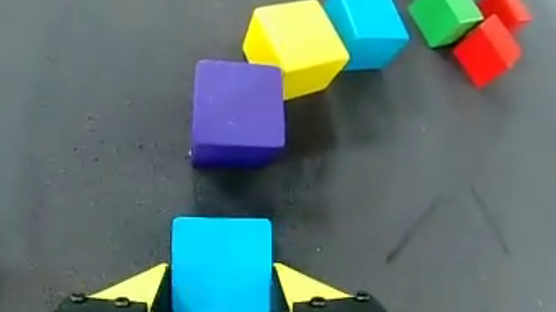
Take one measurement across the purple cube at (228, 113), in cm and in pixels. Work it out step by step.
Real span ≈ 3.0 cm
Edges: (192, 113), (285, 113)
Span in the image = 285 - 192 = 93 px
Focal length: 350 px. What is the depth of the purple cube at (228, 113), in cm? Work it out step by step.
Depth = focal length · real span / span in the image = 350 · 3.0 / 93 = 11.3 cm
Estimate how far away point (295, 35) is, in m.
0.125
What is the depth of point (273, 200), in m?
0.135
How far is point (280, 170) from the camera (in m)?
0.139
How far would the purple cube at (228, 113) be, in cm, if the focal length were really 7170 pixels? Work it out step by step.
Depth = focal length · real span / span in the image = 7170 · 3.0 / 93 = 231.3 cm
